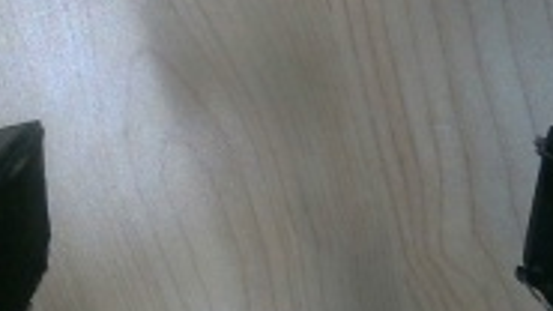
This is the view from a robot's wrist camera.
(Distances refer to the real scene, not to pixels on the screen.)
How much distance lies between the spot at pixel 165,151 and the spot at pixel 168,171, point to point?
approx. 0.005 metres

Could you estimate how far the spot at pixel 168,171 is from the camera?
approx. 0.156 metres

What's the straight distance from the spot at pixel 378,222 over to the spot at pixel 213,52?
approx. 0.057 metres

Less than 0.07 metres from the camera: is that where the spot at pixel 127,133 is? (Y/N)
N

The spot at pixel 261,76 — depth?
approx. 0.151 metres

